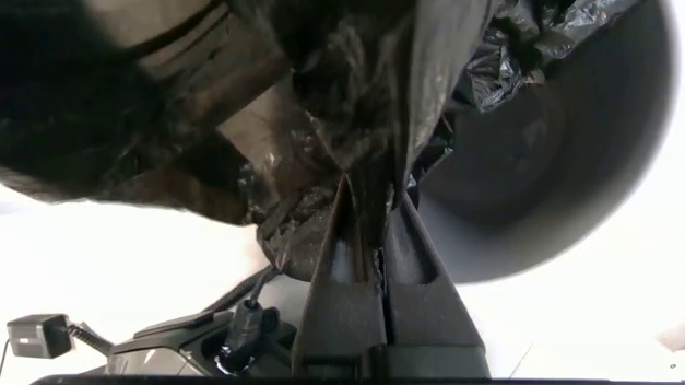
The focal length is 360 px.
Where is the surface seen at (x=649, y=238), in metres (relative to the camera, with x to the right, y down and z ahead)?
(0.381, 0.058, 0.430)

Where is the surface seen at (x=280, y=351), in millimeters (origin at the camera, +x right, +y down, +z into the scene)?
(-68, 174, 383)

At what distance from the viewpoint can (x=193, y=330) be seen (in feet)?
1.288

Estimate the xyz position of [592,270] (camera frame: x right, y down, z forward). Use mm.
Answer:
(329, 103, 458)

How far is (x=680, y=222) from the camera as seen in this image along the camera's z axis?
0.417m

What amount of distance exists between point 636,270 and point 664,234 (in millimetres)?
54

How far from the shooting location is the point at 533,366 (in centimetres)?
48.9

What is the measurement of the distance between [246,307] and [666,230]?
1.676ft

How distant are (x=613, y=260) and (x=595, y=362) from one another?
0.138 meters

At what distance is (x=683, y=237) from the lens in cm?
41.6

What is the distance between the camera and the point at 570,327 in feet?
1.543

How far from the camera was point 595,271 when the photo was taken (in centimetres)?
45.7

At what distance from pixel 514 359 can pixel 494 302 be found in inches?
3.26

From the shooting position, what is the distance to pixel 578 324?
1.530 ft

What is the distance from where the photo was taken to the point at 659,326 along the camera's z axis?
0.428 m

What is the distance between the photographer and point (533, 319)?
1.607ft

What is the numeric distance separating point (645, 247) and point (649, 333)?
10.7 centimetres

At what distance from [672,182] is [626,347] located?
21.5cm
